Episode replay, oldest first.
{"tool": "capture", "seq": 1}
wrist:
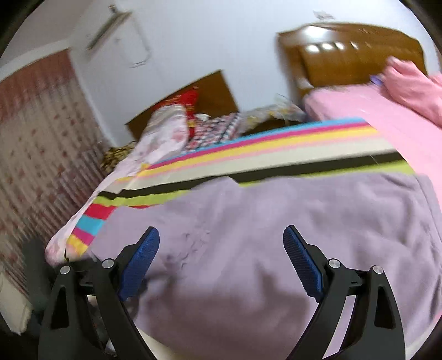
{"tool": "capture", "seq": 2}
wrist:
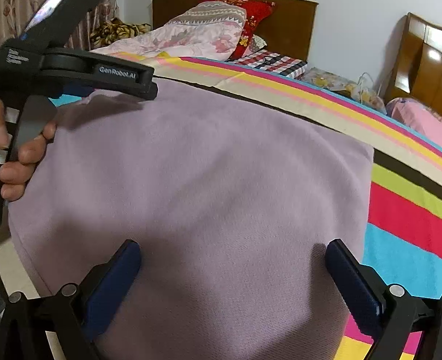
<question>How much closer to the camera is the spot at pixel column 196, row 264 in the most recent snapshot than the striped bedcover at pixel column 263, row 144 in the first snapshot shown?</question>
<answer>33.9 centimeters</answer>
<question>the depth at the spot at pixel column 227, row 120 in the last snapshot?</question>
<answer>17.8 centimeters</answer>
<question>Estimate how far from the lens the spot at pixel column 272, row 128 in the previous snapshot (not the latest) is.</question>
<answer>123.3 centimeters</answer>
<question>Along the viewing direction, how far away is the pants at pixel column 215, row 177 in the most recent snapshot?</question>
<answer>13.8 centimeters</answer>
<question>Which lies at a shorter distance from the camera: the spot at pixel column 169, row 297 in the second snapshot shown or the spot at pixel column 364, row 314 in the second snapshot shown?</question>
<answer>the spot at pixel column 364, row 314 in the second snapshot shown</answer>
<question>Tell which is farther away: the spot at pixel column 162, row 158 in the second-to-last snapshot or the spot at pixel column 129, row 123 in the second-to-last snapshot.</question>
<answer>the spot at pixel column 129, row 123 in the second-to-last snapshot</answer>
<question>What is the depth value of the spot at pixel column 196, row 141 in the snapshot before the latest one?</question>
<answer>132.5 centimeters</answer>
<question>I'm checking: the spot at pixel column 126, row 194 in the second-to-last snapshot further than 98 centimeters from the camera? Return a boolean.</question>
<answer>false</answer>
